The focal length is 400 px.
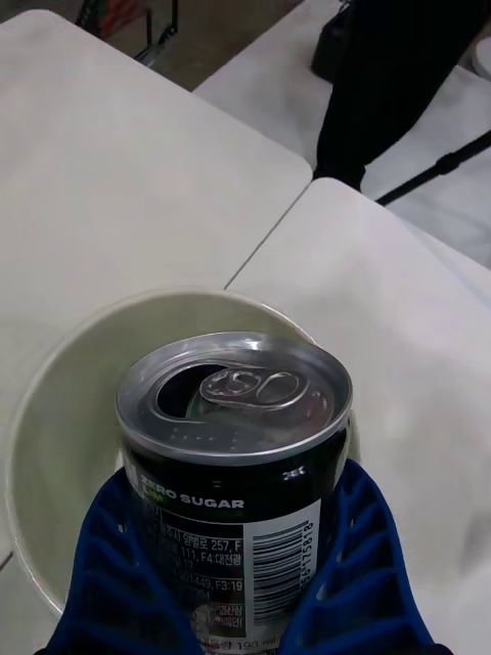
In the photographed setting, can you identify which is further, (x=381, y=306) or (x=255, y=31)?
(x=255, y=31)

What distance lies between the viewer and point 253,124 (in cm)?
173.4

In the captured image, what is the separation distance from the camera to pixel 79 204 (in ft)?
1.839

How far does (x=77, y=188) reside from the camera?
0.570m

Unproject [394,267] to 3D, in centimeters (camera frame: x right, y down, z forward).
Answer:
(22.2, -9.2, 59.4)

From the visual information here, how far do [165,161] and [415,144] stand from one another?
62.32 inches

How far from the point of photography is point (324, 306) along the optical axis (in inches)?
21.61

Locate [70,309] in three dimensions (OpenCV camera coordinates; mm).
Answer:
(-215, -25, 495)

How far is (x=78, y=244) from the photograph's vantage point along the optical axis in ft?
1.753

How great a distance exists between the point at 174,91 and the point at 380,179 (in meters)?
1.226

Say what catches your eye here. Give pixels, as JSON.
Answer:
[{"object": "can", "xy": [237, 451]}]

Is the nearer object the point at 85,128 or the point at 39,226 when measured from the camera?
the point at 39,226

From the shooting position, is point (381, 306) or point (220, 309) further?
point (381, 306)

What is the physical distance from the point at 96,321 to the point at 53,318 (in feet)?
0.887

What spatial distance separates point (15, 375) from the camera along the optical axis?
0.453 meters

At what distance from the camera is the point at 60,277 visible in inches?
20.10

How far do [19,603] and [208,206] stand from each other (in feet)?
1.687

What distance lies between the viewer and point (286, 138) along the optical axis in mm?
1723
